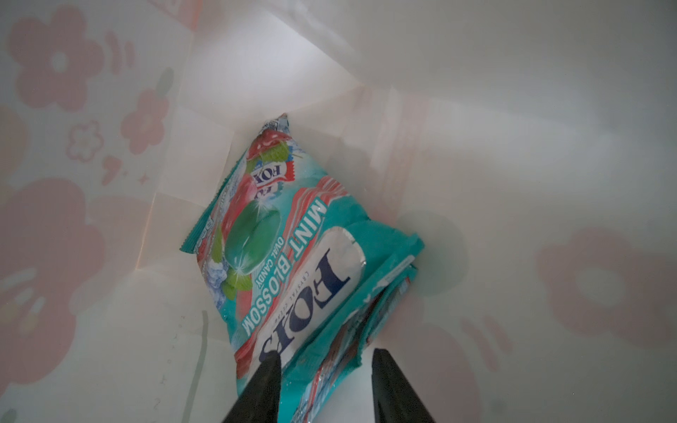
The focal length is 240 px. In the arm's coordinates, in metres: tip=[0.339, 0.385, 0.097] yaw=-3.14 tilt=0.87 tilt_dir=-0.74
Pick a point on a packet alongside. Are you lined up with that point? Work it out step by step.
Packet alongside: pixel (309, 272)
Going straight down, the gripper lands at: (403, 318)
Offset right in the picture ≈ -0.021 m
Offset up in the picture ≈ 0.031 m
Picture right, in the arm's axes = (cos(yaw), sin(yaw)) = (cos(-3.14), sin(-3.14)) = (-1.000, -0.002)
Picture up, in the arm's axes = (-sin(yaw), cos(yaw)) = (0.002, -1.000)
Move = offset right × picture right + offset up × picture up = -0.021 × (-1.000, -0.002) + 0.031 × (0.002, -1.000) = (0.021, -0.031) m
Target = tip + move = (0.339, 0.385) + (0.021, -0.031) = (0.360, 0.354) m
Distance to move = √(0.021² + (-0.031)²) = 0.037 m
Lined up (within 0.02 m)? 0.037 ≥ 0.02, so no
